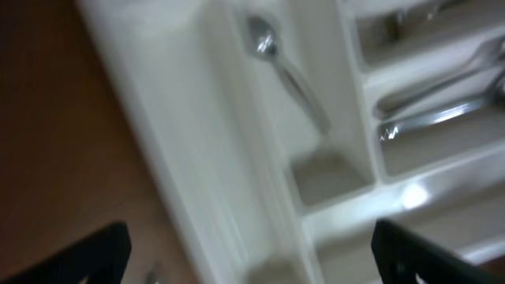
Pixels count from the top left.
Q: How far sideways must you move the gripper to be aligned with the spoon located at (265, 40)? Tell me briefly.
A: Should be 0.011 meters right.
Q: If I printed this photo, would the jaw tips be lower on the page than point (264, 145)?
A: Yes.
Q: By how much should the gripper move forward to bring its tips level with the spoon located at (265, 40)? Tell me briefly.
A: Around 0.173 meters forward.
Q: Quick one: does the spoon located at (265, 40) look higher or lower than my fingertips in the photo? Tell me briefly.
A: The spoon located at (265, 40) is higher in the photo.
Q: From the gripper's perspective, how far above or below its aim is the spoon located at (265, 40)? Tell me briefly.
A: You need 0.054 meters up.
